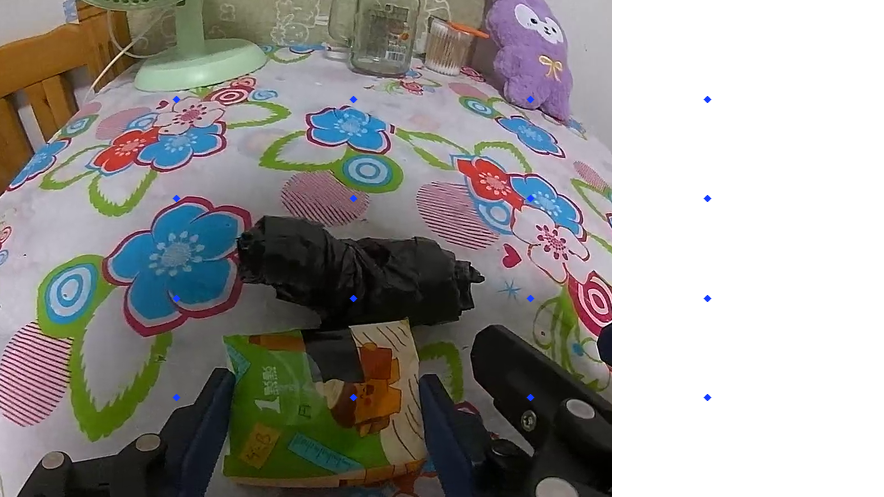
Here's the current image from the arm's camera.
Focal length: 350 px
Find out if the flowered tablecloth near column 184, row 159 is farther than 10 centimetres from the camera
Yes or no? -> yes
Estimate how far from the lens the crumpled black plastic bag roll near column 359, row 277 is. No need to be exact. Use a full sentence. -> From the viewpoint of this photo, the crumpled black plastic bag roll near column 359, row 277 is 13 centimetres away.
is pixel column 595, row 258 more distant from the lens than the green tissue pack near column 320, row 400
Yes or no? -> yes
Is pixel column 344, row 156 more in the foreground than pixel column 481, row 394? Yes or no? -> no
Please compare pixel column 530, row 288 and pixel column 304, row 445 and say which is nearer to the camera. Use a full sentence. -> Depth-wise, of pixel column 530, row 288 and pixel column 304, row 445, the nearer is pixel column 304, row 445.
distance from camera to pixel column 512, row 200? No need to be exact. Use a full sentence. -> The distance from the camera to pixel column 512, row 200 is 22 centimetres.
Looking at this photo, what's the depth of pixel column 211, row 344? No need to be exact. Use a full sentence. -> From the look of it, pixel column 211, row 344 is 14 centimetres from the camera.
